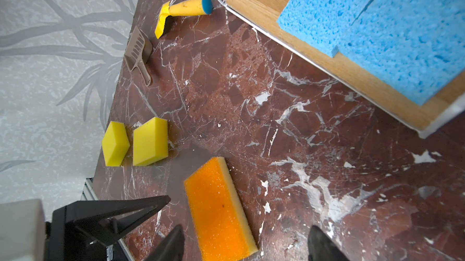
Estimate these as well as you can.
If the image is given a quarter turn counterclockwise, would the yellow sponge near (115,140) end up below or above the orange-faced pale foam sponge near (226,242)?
Below.
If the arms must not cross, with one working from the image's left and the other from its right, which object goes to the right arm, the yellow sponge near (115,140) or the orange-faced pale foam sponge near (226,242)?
The orange-faced pale foam sponge.
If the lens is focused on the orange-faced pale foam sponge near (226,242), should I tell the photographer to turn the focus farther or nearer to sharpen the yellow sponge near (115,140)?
Farther.
